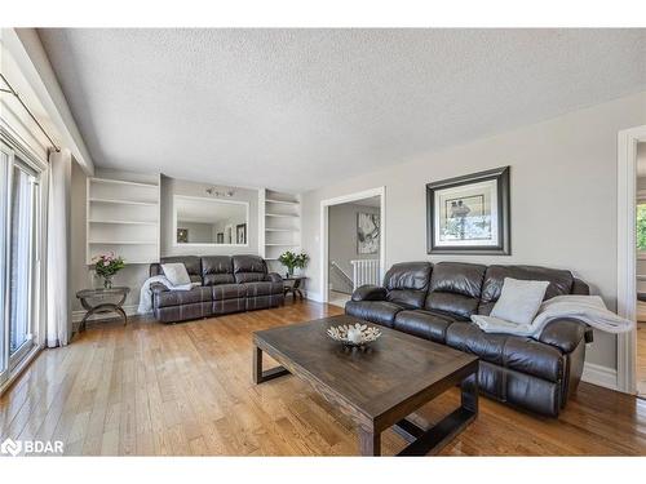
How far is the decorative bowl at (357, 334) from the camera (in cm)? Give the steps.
Edges: (326, 333), (381, 333)
Real size ≈ 38.5 cm
Size in pixels = 381 - 326 = 55 px
Focal length ≈ 260 px
Distance from the camera = focal length * real size / size in pixels = 260 * 38.5 / 55 = 182.0 cm
